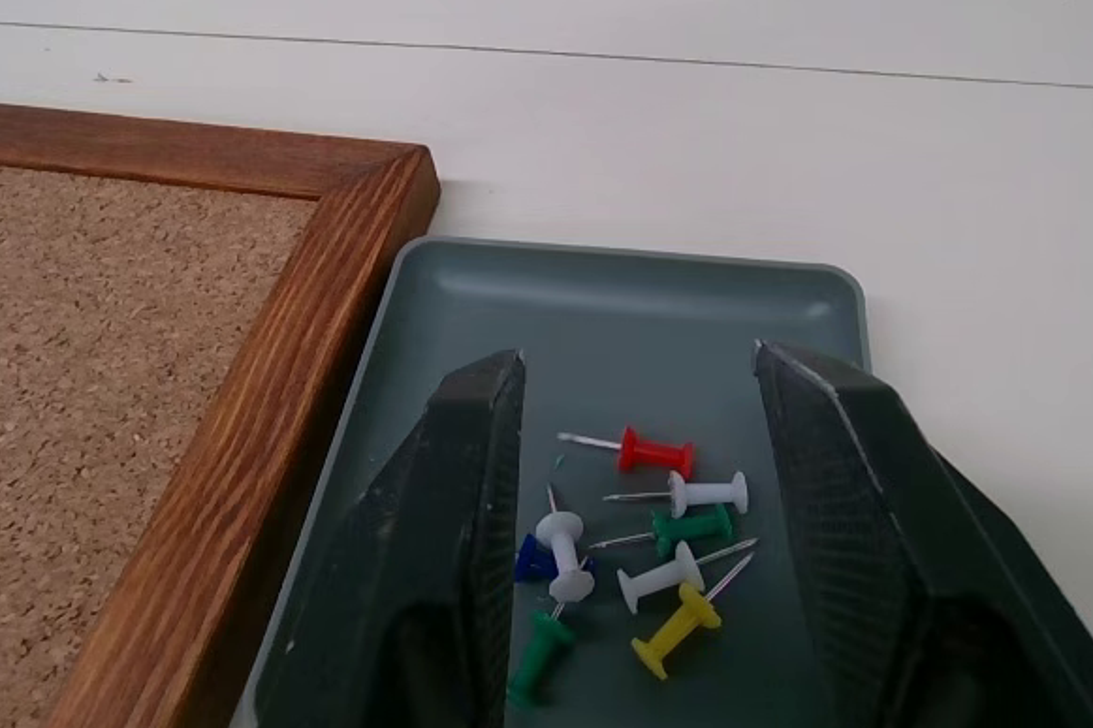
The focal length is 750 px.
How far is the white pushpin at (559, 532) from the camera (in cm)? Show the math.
Real span ≈ 2.1 cm
Opposite edges: (550, 485), (573, 600)
Span in the image = sqrt((573 - 550)^2 + (600 - 485)^2) = 117 px
Depth = focal length * real span / span in the image = 750 * 2.1 / 117 = 13.5 cm
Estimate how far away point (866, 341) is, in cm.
14.1
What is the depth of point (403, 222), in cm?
16.1
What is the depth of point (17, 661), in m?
0.109
